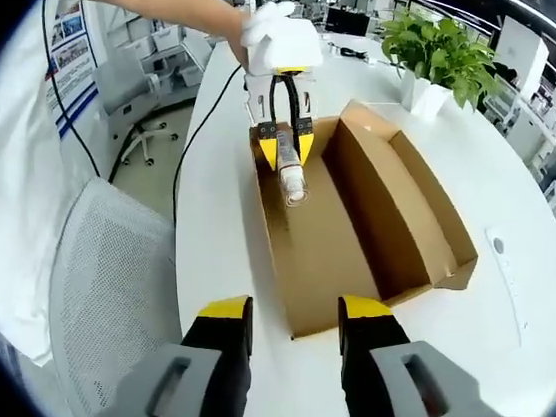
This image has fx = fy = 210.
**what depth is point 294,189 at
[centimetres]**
approximately 24.1cm

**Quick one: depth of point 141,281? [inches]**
approximately 9.4in

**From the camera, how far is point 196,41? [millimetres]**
approximately 813mm

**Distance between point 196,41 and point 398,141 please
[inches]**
approximately 44.5in

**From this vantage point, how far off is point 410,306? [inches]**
approximately 9.2in

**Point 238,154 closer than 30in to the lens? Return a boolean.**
true

